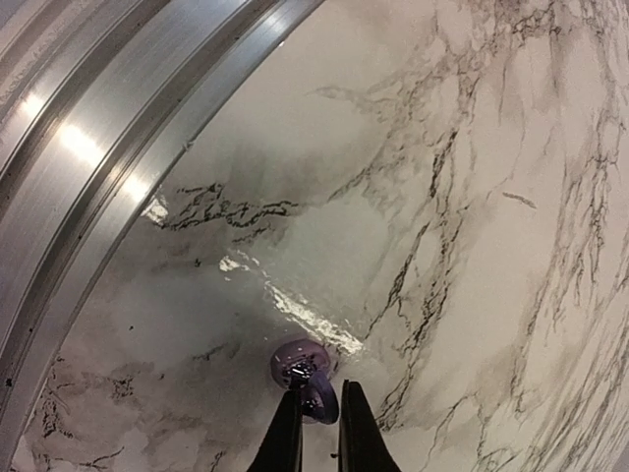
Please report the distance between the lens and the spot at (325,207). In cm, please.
10.7

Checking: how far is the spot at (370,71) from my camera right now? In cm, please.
10.9

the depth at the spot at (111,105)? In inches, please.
3.4

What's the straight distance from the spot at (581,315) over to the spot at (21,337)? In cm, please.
29.0

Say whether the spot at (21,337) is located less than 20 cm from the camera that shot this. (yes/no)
Yes

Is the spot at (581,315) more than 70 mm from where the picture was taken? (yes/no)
Yes

